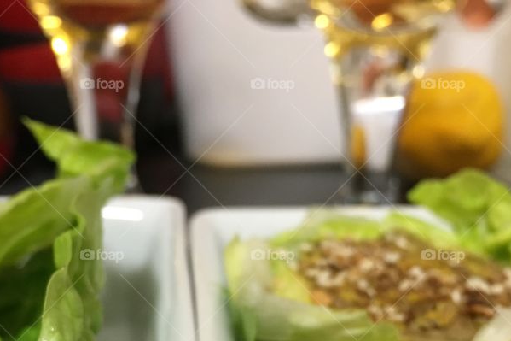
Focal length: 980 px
The depth of the spot at column 381, row 161 exceeds that of the spot at column 407, row 264 by 13 centimetres.
Between the yellow lemon seen at column 450, row 125 and the glass stem seen at column 371, row 124, the distance is 4 centimetres.
Measured from the camera, the yellow lemon seen at column 450, row 125 is 47 centimetres away.
Taking depth into account, the spot at column 407, row 264 and the spot at column 206, row 159 are 22 centimetres apart.
Measured from the camera, the glass stem seen at column 371, row 124 is 47 centimetres away.
From the look of it, the spot at column 268, row 74 is 51 centimetres from the camera.
The spot at column 206, row 159 sits 53 centimetres from the camera.
Measured point to point, the spot at column 381, row 161 and the spot at column 268, row 74 are 8 centimetres apart.
